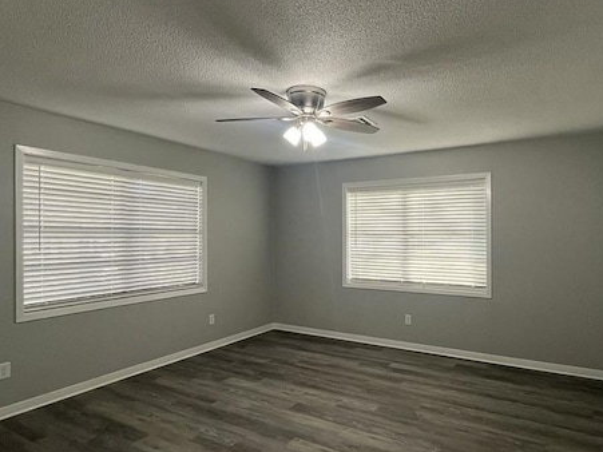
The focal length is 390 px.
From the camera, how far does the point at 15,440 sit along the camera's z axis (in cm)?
293

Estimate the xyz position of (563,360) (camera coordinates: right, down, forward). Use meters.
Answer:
(2.73, 1.40, 3.73)

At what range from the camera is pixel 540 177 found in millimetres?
3909

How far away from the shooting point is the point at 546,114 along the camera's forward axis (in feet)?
10.2

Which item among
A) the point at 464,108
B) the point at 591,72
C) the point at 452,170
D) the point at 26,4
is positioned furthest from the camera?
the point at 452,170

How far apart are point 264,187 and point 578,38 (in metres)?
4.46

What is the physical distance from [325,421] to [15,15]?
3.11 meters

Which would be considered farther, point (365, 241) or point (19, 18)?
point (365, 241)

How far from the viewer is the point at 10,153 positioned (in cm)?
341

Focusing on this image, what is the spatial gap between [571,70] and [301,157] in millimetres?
3361

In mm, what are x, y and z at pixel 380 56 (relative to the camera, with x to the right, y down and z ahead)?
(466, -977, 2224)

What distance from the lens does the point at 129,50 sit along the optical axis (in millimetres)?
2303

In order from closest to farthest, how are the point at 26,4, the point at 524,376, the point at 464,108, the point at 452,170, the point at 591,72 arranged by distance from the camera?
1. the point at 26,4
2. the point at 591,72
3. the point at 464,108
4. the point at 524,376
5. the point at 452,170

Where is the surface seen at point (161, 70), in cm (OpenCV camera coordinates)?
(-86, -97, 256)

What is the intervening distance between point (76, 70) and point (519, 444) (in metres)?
3.82

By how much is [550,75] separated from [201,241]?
4035 millimetres

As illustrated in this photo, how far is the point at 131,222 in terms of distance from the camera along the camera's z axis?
432 centimetres

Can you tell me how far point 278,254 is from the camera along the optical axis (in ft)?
19.6

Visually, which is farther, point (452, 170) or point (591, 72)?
point (452, 170)

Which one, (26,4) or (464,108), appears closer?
(26,4)

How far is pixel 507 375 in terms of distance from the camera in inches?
148

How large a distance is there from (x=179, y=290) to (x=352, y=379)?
7.45ft

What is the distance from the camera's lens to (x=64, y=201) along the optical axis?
3.77 metres
